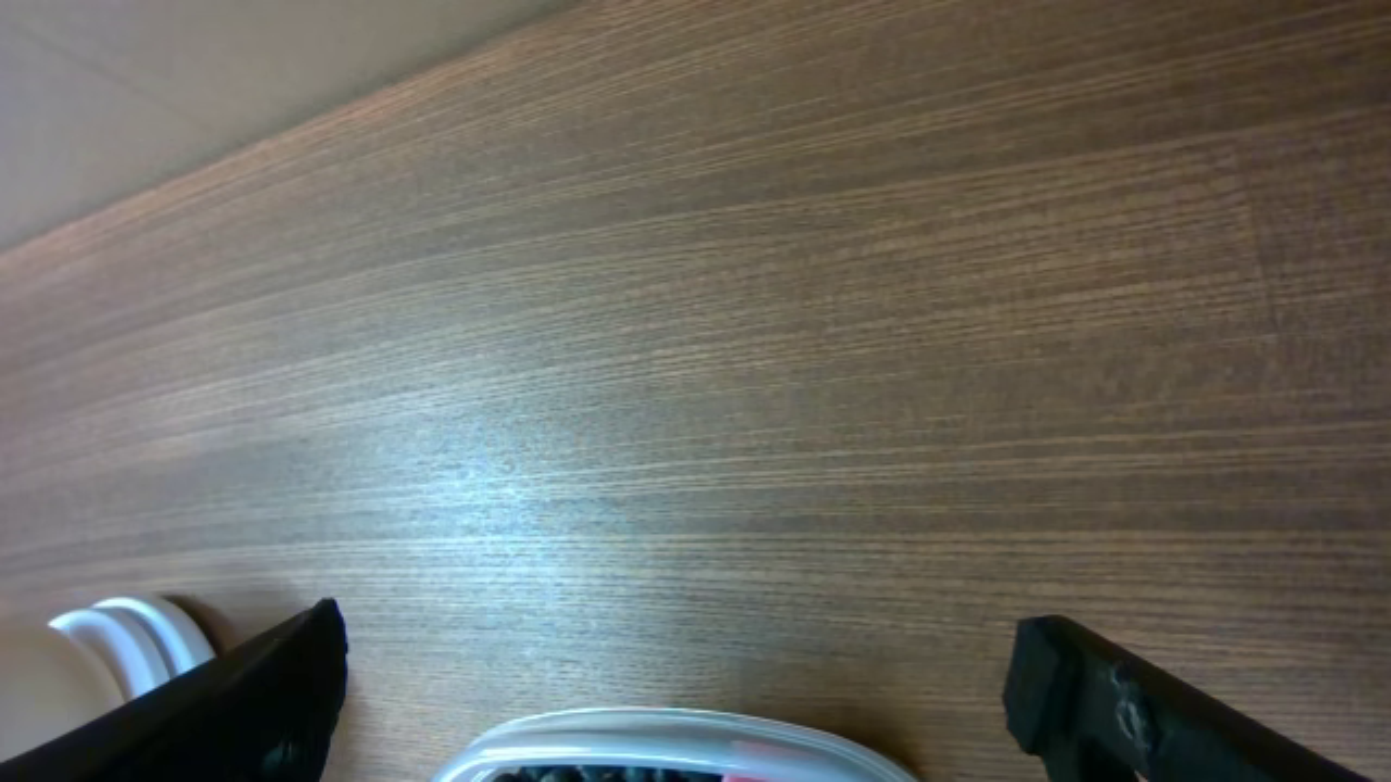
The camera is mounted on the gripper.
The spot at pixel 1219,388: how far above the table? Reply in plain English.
Its height is 0.0 inches.
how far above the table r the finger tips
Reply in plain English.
I'd estimate 6.1 inches.
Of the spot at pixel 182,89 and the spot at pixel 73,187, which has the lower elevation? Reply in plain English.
The spot at pixel 73,187 is lower.
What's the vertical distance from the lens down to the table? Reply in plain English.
The camera is at 9.7 inches.
